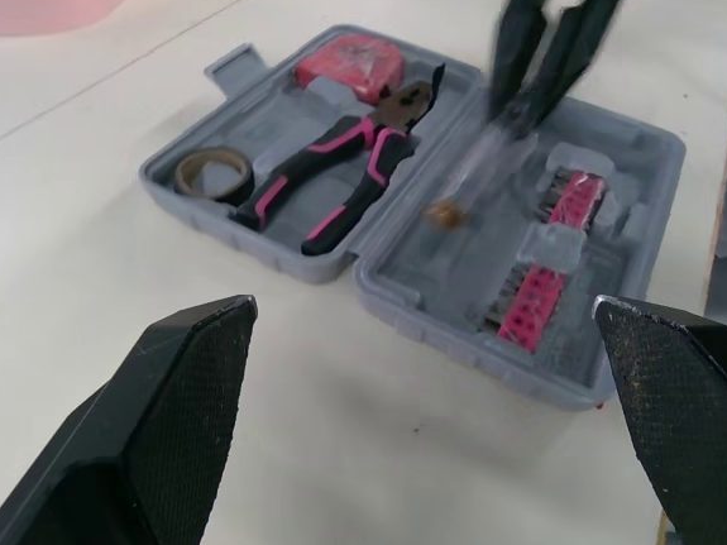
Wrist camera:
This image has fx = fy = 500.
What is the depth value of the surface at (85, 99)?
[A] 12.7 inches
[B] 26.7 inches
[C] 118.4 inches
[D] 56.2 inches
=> [A]
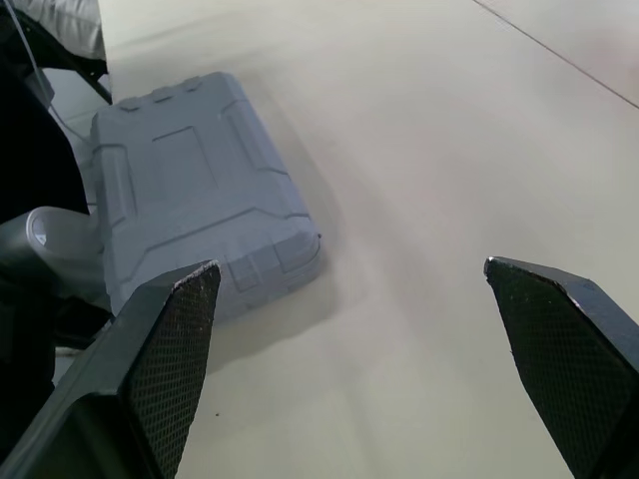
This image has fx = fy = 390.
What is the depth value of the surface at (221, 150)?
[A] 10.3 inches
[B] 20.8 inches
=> [A]
